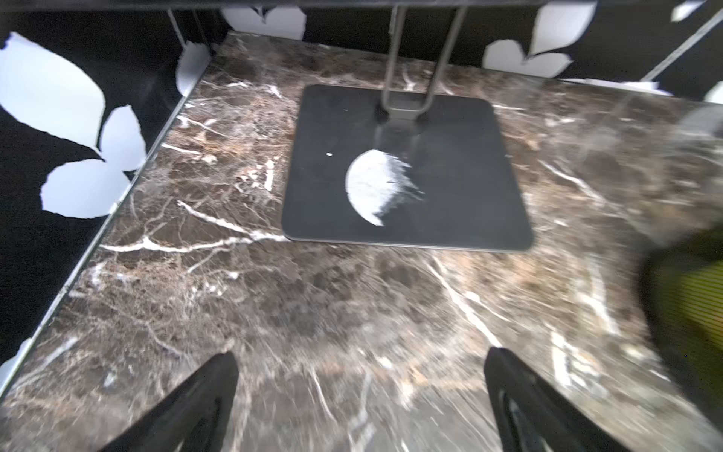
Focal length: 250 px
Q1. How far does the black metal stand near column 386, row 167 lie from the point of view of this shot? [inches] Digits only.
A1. 11.1

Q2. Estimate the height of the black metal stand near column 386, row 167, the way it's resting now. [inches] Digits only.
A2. 0.8

